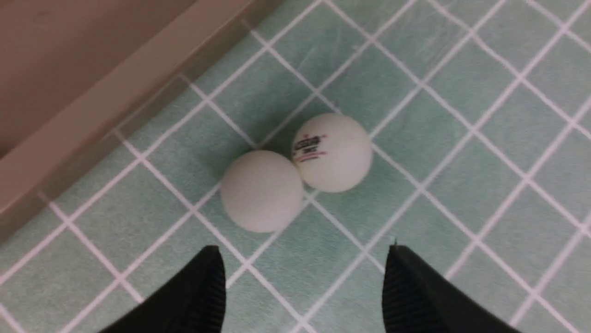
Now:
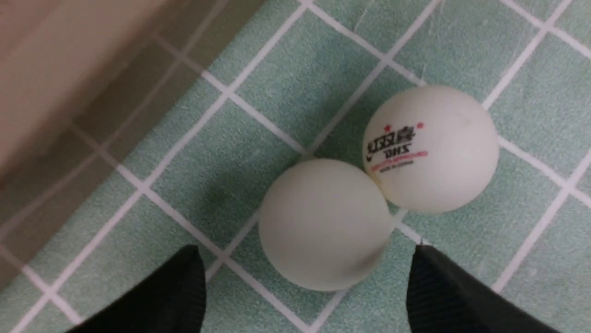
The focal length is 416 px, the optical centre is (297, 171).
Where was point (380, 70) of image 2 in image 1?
[311, 98]
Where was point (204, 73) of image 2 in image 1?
[191, 85]
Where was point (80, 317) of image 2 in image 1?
[89, 240]
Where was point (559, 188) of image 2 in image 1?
[415, 188]
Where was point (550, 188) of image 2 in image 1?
[409, 187]
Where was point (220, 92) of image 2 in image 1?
[201, 99]
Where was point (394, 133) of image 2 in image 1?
[309, 139]
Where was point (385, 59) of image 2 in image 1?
[316, 91]
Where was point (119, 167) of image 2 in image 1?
[125, 142]
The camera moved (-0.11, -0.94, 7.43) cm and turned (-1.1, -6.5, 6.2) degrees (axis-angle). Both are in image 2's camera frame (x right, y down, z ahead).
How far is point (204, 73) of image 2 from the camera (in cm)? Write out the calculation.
Match in image 1: (191, 85)
Lens distortion: small
Corrected for the turn = (191, 85) rotated by (1.1, 6.5, -6.2) degrees = (231, 88)
Shift in x = 231 - 204 = 27 px
Pixels from centre = 231 - 297 = -66 px
Depth = (focal length × move right - pixels from centre × move ahead) / shift = (416 × (-0.11) - (-66) × 7.43) / 27 = (-45.76 - (-490.38)) / 27 = 444.62 / 27 = 16.5 cm
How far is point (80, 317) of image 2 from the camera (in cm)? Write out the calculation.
Match in image 1: (89, 240)
Lens distortion: small
Corrected for the turn = (89, 240) rotated by (1.1, 6.5, -6.2) degrees = (153, 247)
Shift in x = 153 - 80 = 73 px
Pixels from centre = 153 - 297 = -144 px
Depth = (focal length × move right - pixels from centre × move ahead) / shift = (416 × (-0.11) - (-144) × 7.43) / 73 = (-45.76 - (-1069.92)) / 73 = 1024.16 / 73 = 14.0 cm
